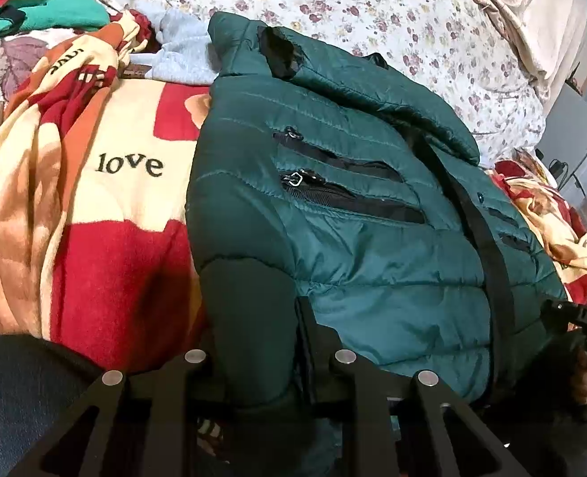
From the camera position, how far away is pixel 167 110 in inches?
8.53

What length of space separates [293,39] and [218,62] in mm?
145

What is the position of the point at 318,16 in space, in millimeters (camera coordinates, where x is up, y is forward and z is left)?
(469, 439, -66)

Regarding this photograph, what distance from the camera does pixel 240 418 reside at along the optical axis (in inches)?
2.67

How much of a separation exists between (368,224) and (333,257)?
3.6cm

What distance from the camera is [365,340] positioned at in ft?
0.399

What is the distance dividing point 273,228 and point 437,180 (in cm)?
19.7

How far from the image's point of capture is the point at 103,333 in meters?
0.112

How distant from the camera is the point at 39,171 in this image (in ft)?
0.379

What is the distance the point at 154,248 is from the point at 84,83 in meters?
0.219

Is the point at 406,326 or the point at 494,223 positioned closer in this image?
the point at 406,326

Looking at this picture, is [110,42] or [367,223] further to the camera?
[110,42]

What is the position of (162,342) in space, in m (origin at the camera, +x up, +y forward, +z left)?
(-0.054, 0.124, 0.067)

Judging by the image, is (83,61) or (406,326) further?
(83,61)

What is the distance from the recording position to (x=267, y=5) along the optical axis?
41.2 centimetres

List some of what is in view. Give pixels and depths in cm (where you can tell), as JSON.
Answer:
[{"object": "green padded jacket", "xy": [361, 233], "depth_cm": 14.8}, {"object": "bed", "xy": [384, 7]}]

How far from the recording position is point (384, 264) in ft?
0.470

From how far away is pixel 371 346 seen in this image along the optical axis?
0.121 meters
